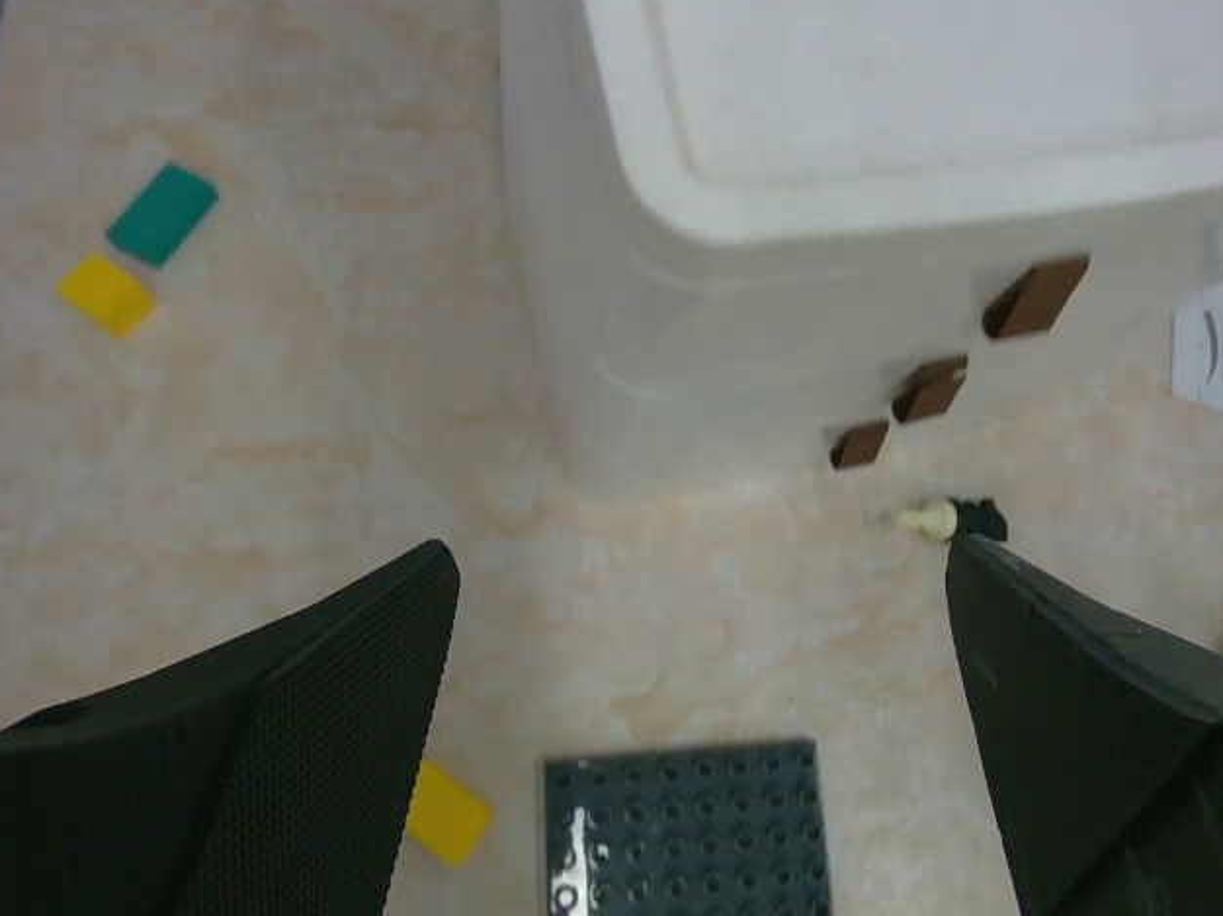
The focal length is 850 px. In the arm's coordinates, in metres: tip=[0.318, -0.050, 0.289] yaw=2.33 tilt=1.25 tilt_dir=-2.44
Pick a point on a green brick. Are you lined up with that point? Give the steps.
Green brick: pixel (172, 204)
Going straight down, the gripper lands at: (595, 692)
Gap right in the picture: about -0.225 m
Gap up in the picture: about 0.228 m
Picture right, in the arm's axes = (cos(yaw), sin(yaw)) = (cos(2.33), sin(2.33)) = (-0.688, 0.725)
Picture up, in the arm's axes = (-sin(yaw), cos(yaw)) = (-0.725, -0.688)
Move = gap right * picture right + gap up * picture up = -0.225 * (-0.688, 0.725) + 0.228 * (-0.725, -0.688) = (-0.011, -0.320) m
New position = tip + move = (0.318, -0.050) + (-0.011, -0.320) = (0.307, -0.370) m
Length of the move = sqrt((-0.011)^2 + (-0.320)^2) = 0.320 m
Lined up (within 0.02 m)? 0.320 >= 0.02, so no
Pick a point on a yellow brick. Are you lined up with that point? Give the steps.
Yellow brick: pixel (98, 290)
Going straight down, the gripper lands at: (595, 692)
Gap right in the picture: about -0.239 m
Gap up in the picture: about 0.169 m
Picture right, in the arm's axes = (cos(yaw), sin(yaw)) = (cos(2.33), sin(2.33)) = (-0.688, 0.725)
Picture up, in the arm's axes = (-sin(yaw), cos(yaw)) = (-0.725, -0.688)
Move = gap right * picture right + gap up * picture up = -0.239 * (-0.688, 0.725) + 0.169 * (-0.725, -0.688) = (0.042, -0.290) m
New position = tip + move = (0.318, -0.050) + (0.042, -0.290) = (0.360, -0.340) m
Length of the move = sqrt(0.042^2 + (-0.290)^2) = 0.293 m
Lined up (within 0.02 m)? 0.293 >= 0.02, so no
